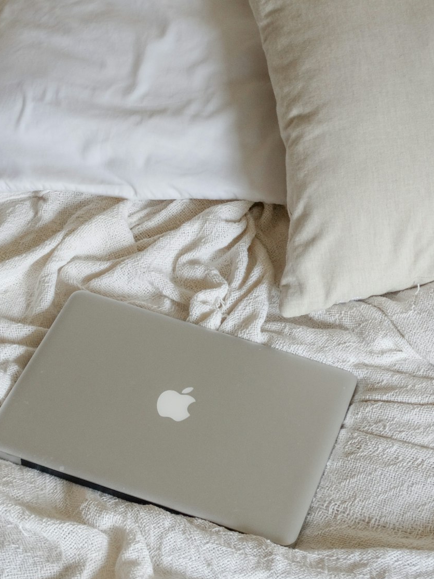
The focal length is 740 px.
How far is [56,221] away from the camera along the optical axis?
3.82 ft

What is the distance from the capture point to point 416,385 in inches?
38.8

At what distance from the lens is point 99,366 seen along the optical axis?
3.16ft

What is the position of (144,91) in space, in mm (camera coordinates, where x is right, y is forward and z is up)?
(-114, 1150, 308)

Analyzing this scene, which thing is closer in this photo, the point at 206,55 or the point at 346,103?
the point at 346,103

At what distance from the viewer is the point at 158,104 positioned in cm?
115

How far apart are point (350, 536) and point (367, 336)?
28cm

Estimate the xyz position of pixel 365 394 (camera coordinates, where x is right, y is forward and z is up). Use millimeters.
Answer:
(197, 985, -139)

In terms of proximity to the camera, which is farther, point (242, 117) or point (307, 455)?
point (242, 117)

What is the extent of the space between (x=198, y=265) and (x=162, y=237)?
0.07m

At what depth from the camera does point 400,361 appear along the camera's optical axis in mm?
1023

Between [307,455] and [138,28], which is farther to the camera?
[138,28]

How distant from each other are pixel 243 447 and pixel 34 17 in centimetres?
77

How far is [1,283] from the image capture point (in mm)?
1071

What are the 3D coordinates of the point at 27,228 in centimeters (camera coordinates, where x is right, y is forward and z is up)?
(-30, 115, 10)

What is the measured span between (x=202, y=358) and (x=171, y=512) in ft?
0.68

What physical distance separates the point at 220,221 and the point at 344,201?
23 cm

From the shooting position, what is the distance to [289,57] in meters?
1.03

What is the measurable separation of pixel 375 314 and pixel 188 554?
0.43 metres

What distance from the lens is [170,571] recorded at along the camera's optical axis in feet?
2.63

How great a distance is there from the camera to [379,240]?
97 cm
